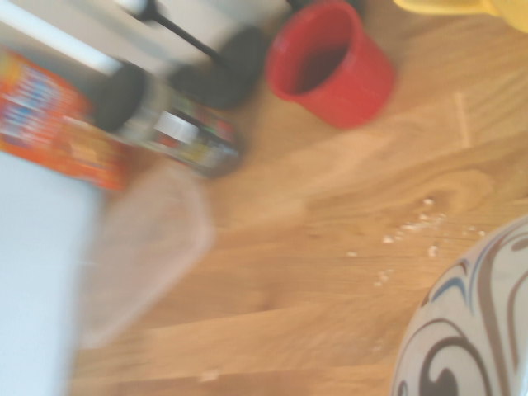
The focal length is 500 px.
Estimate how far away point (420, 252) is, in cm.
36.4
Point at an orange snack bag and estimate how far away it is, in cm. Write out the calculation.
Location: (44, 131)
Opposite edges: (44, 165), (73, 87)
Size in the image = √((73 - 44)² + (165 - 87)²) = 83 px
True size ≈ 10.2 cm
Depth = focal length · true size / size in the image = 500 · 10.2 / 83 = 61.4 cm
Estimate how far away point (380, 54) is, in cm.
40.2
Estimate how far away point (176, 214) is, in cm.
54.9
